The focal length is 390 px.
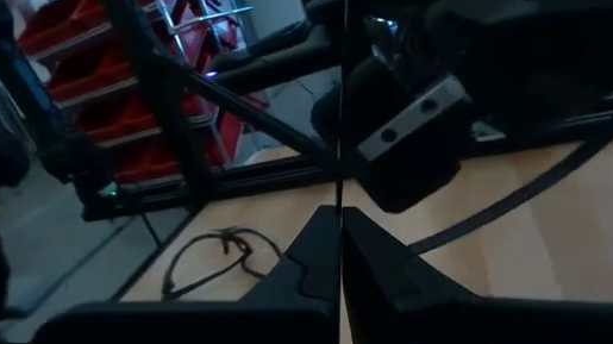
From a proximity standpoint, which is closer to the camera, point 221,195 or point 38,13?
point 221,195

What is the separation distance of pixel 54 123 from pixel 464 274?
64.4 cm

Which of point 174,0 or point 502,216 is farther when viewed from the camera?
point 174,0

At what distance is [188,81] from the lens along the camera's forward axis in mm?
528

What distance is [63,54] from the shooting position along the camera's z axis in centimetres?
201.6

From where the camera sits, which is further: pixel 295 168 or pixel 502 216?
pixel 295 168

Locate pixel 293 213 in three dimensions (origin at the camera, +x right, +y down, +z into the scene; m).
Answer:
(-0.017, 0.052, 0.484)

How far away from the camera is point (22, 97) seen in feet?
2.005

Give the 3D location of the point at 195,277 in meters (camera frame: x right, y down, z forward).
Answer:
(-0.119, 0.113, 0.413)

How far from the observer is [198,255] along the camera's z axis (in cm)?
45.5

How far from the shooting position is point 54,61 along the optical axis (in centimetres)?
206.3

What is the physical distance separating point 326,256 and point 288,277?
0.011 m

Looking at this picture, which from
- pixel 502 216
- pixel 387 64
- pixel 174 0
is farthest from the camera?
pixel 174 0

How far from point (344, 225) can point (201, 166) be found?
0.513 metres

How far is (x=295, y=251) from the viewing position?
0.250ft

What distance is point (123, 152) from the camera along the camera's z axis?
2.307 metres

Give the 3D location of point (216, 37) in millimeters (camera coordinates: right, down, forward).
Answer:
(-563, -836, 2351)

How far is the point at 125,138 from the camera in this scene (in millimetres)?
2220

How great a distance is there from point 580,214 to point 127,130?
225.2 cm

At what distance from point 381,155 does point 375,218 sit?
246mm

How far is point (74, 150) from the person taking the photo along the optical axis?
2.057 feet

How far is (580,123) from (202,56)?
2.062 m

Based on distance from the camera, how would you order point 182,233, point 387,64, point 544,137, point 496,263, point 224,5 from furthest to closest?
point 224,5, point 182,233, point 544,137, point 496,263, point 387,64
